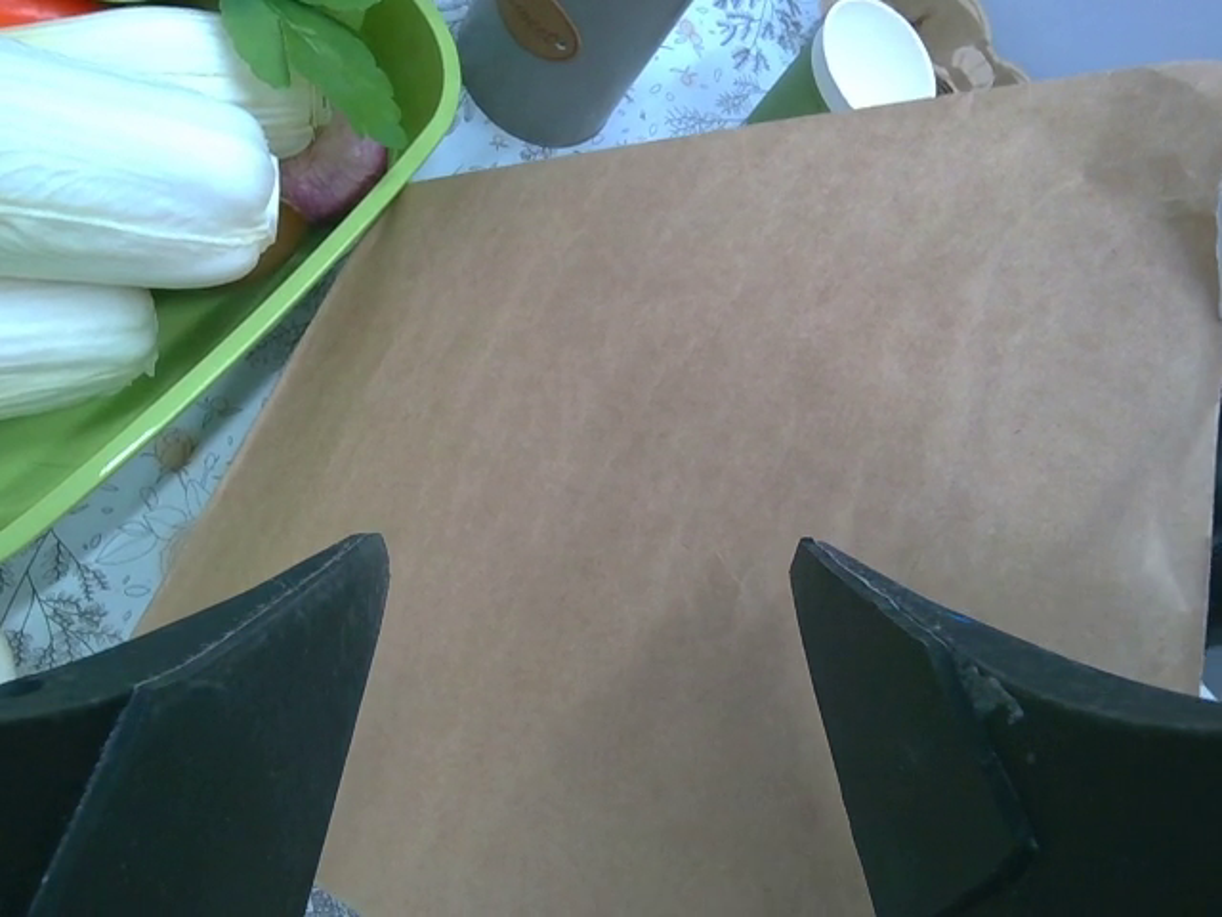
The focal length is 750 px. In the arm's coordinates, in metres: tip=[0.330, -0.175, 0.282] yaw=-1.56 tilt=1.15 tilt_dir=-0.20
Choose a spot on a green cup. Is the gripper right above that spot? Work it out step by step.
Green cup: pixel (863, 58)
Going straight down, the gripper lands at: (379, 605)
Offset right in the picture ≈ 0.238 m
Offset up in the picture ≈ 0.320 m
Picture right, in the arm's axes = (cos(yaw), sin(yaw)) = (cos(-1.56), sin(-1.56)) = (0.011, -1.000)
Picture up, in the arm's axes = (-sin(yaw), cos(yaw)) = (1.000, 0.011)
Move = offset right × picture right + offset up × picture up = 0.238 × (0.011, -1.000) + 0.320 × (1.000, 0.011) = (0.323, -0.234) m
Goal = tip + move = (0.330, -0.175) + (0.323, -0.234) = (0.653, -0.409) m
Distance to move = √(0.323² + (-0.234)²) = 0.399 m
Lined up (within 0.02 m)? 0.399 ≥ 0.02, so no
